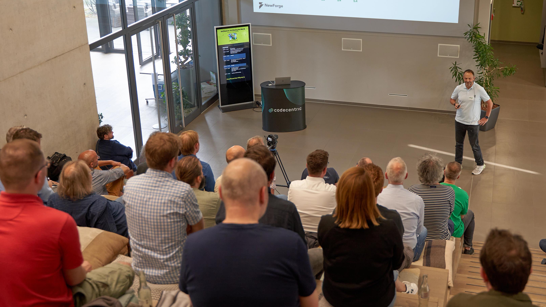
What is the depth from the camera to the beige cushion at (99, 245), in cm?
335.0
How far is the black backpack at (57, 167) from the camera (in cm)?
530.9
